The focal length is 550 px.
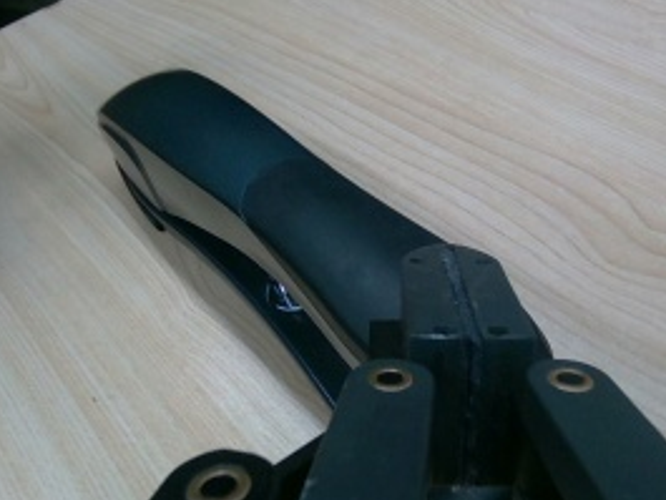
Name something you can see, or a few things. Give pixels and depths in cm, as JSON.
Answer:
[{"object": "black stapler", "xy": [282, 207], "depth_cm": 17.8}]

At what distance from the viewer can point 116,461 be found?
0.195 meters

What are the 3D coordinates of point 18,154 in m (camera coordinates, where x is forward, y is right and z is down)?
(0.326, -0.173, -0.053)

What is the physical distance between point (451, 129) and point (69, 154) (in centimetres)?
20.7

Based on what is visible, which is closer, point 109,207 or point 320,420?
point 320,420

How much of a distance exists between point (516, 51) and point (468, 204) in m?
0.117

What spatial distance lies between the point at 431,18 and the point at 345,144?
118 mm

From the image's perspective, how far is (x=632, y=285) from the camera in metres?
0.191

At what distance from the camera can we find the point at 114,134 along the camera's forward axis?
239mm

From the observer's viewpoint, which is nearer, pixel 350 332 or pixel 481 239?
pixel 350 332

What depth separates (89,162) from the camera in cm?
30.8

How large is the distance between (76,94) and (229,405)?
0.816 ft

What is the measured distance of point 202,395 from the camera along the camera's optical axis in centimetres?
20.3

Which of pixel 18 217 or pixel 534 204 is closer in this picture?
pixel 534 204

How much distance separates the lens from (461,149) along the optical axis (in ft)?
0.835

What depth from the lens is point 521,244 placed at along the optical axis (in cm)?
21.3

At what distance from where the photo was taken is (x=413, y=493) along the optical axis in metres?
0.049

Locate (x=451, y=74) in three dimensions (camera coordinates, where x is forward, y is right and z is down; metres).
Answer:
(0.293, 0.065, -0.096)
